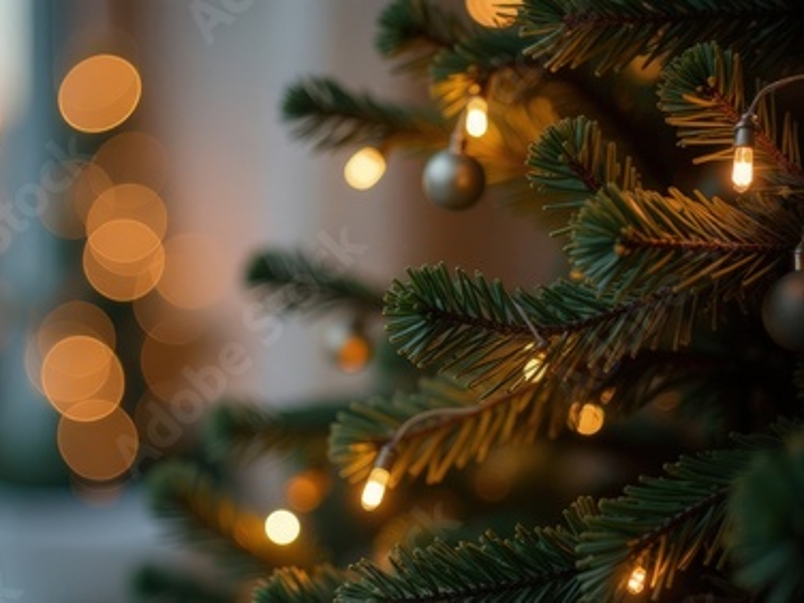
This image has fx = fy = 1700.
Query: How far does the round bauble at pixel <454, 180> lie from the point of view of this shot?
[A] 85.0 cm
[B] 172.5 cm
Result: A
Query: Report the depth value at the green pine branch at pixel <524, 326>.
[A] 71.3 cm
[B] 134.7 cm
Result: A
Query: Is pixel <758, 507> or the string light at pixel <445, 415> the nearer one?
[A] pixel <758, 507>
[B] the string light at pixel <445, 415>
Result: A
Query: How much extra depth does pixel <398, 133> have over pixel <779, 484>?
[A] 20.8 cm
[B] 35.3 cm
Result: B
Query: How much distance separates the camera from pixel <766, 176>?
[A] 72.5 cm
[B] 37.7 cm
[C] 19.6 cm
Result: A
